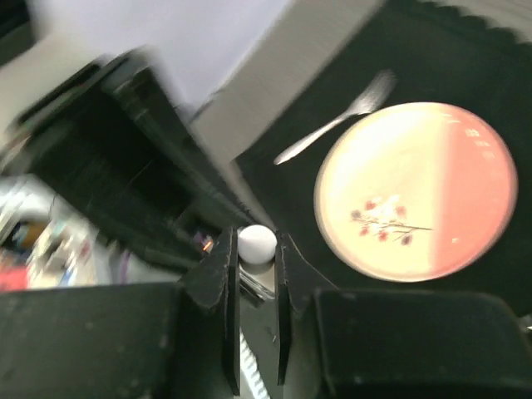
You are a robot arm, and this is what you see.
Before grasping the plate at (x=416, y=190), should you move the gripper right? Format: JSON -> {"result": true}
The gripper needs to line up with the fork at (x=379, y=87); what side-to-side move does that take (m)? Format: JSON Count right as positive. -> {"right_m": 0.151}
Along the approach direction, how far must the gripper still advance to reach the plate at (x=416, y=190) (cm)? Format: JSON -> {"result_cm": 16.0}
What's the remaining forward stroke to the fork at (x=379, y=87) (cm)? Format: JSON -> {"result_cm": 31.1}
